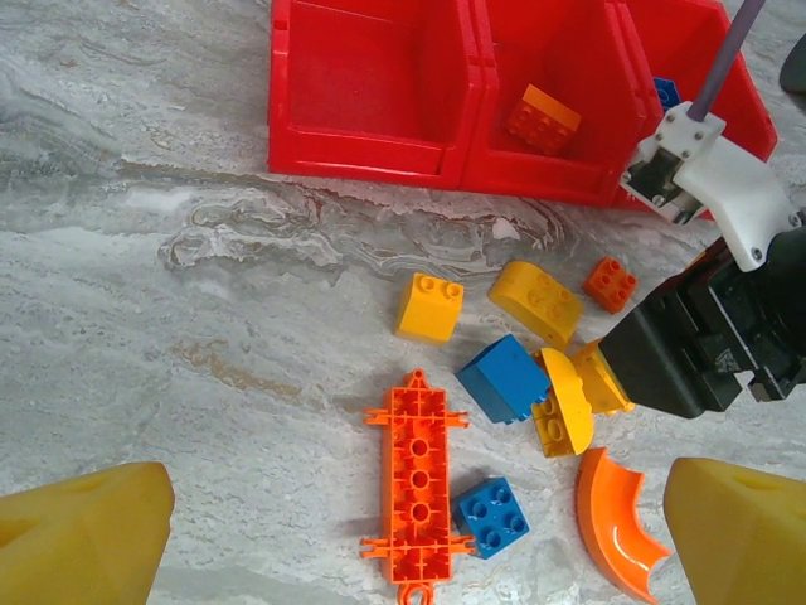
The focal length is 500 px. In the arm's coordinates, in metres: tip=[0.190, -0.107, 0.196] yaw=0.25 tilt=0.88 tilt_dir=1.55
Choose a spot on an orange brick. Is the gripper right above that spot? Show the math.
Orange brick: at (544, 120)
Where the gripper would land: (306, 499)
Error right in the image ~ 0.149 m
Error up in the image ~ 0.261 m
Image right, in the arm's axes = (cos(yaw), sin(yaw)) = (cos(0.25), sin(0.25)) = (0.969, 0.247)
Image up, in the arm's axes = (-sin(yaw), cos(yaw)) = (-0.247, 0.969)
Move = error right * image right + error up * image up = 0.149 * (0.969, 0.247) + 0.261 * (-0.247, 0.969) = (0.080, 0.290) m
New position = tip + move = (0.190, -0.107) + (0.080, 0.290) = (0.270, 0.183) m
Distance to move = sqrt(0.080**2 + 0.290**2) = 0.301 m
Lined up (within 0.02 m)? 0.301 >= 0.02, so no
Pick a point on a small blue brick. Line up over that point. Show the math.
Small blue brick: at (491, 517)
Where the gripper would land: (306, 499)
Error right in the image ~ 0.097 m
Error up in the image ~ -0.008 m
Image right, in the arm's axes = (cos(yaw), sin(yaw)) = (cos(0.25), sin(0.25)) = (0.969, 0.247)
Image up, in the arm's axes = (-sin(yaw), cos(yaw)) = (-0.247, 0.969)
Move = error right * image right + error up * image up = 0.097 * (0.969, 0.247) + (-0.008) * (-0.247, 0.969) = (0.096, 0.016) m
New position = tip + move = (0.190, -0.107) + (0.096, 0.016) = (0.286, -0.091) m
Distance to move = sqrt(0.096**2 + 0.016**2) = 0.097 m
Lined up to begin with (within 0.02 m)? 0.097 >= 0.02, so no
